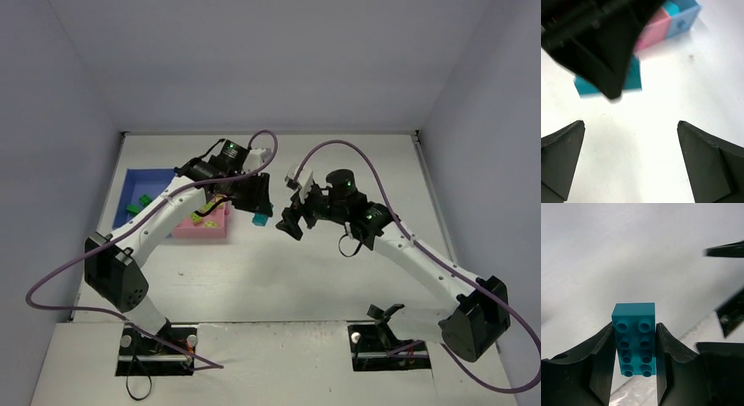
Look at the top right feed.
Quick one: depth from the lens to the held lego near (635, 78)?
The distance from the camera to the held lego near (635, 78) is 16 centimetres.
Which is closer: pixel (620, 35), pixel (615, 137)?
From the camera's viewpoint, the closer of pixel (620, 35) and pixel (615, 137) is pixel (620, 35).
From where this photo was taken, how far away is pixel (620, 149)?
The depth at pixel (620, 149) is 34 centimetres.
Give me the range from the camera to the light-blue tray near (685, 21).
The distance from the camera to the light-blue tray near (685, 21) is 38 centimetres.
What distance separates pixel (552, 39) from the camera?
The range from the camera to pixel (552, 39) is 10 centimetres.
